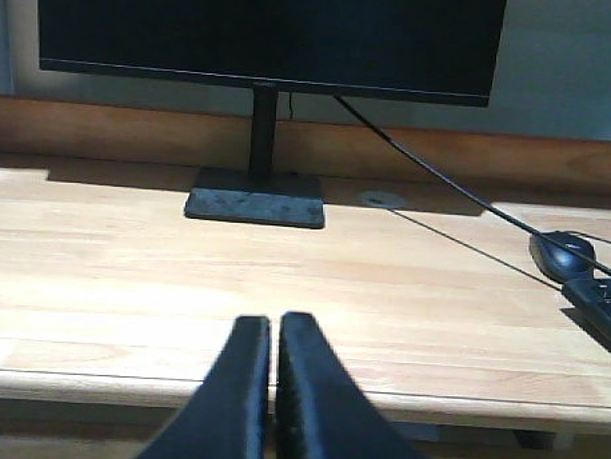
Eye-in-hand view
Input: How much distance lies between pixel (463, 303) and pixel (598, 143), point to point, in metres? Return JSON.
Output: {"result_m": 0.491}
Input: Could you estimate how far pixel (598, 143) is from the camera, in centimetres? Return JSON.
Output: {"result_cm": 101.0}
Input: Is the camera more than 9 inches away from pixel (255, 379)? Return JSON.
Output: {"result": false}
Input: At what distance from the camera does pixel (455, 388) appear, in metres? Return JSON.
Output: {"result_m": 0.533}
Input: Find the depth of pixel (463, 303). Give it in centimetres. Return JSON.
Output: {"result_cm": 66.3}
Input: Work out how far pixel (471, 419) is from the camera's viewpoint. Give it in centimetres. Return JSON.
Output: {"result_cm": 52.4}
